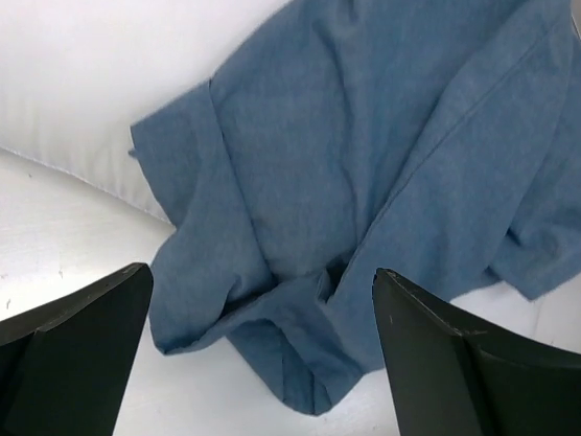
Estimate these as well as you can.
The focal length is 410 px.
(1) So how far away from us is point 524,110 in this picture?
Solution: 261 mm.
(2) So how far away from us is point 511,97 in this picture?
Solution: 259 mm.
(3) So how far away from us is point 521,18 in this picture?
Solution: 265 mm.
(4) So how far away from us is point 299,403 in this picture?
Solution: 401 mm.
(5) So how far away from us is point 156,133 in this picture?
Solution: 262 mm.
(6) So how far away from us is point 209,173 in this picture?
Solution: 268 mm.
